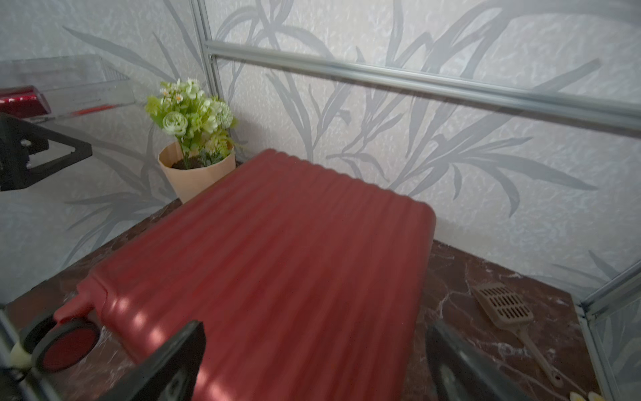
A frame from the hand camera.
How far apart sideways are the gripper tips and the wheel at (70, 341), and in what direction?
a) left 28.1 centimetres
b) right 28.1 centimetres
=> a
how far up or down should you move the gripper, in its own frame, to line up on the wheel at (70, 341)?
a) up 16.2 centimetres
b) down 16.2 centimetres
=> b
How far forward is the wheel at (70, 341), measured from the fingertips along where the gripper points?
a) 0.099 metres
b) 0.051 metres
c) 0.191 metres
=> a
